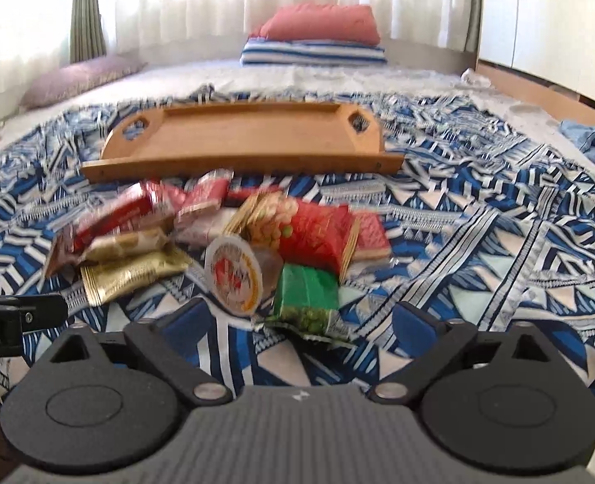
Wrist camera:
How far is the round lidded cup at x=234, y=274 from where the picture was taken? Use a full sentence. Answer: The camera sees the round lidded cup at x=234, y=274 at a depth of 6.9 inches.
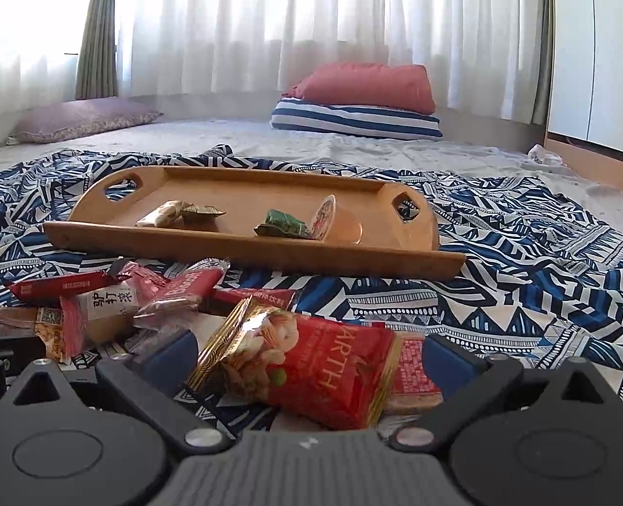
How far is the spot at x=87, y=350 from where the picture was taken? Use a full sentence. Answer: The camera sees the spot at x=87, y=350 at a depth of 6.6 inches.
